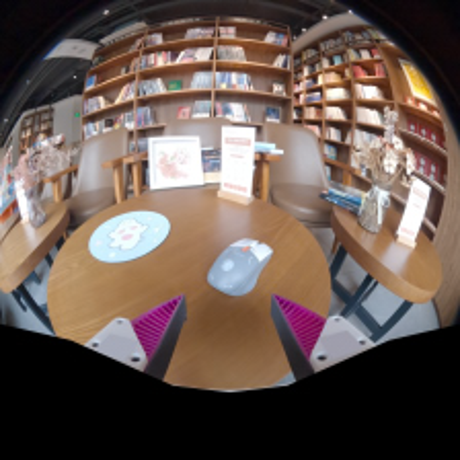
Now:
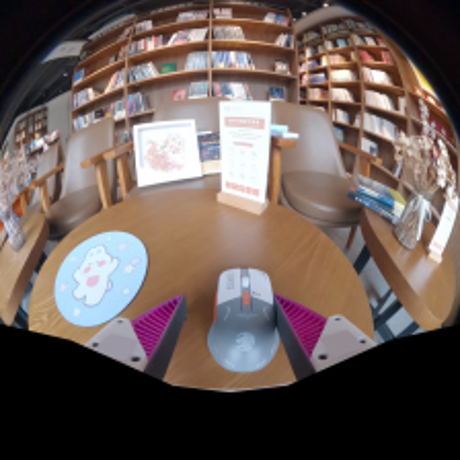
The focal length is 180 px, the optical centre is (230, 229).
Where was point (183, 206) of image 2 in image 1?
[193, 198]
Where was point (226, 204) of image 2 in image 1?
[224, 198]
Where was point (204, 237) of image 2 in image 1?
[208, 215]
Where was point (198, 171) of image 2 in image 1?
[200, 180]
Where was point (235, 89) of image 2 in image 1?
[234, 109]
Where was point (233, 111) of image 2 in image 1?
[231, 133]
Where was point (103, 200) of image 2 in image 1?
[118, 198]
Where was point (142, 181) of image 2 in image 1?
[154, 185]
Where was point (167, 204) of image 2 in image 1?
[180, 197]
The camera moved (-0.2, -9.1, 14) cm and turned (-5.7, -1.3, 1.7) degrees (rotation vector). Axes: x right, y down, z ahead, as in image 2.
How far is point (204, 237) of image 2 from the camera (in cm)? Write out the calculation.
Same point in image 1: (208, 215)
Lens distortion: small
Corrected for the turn = (208, 215) rotated by (5.7, 1.3, -1.7) degrees = (211, 197)
Shift in y = 197 - 237 = -40 px
Pixels from centre = 197 - 229 = -32 px
Depth = (focal length × move down - pixels from centre × move ahead) / shift = (180 × (-9.1) - (-32) × 14) / (-40) = (-1638 - (-448)) / (-40) = -1190 / (-40) = 29.8 cm
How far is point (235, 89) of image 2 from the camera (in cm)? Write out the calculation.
Same point in image 1: (234, 109)
Lens distortion: too large to triangulate
Depth by eye ≈ 131.9 cm
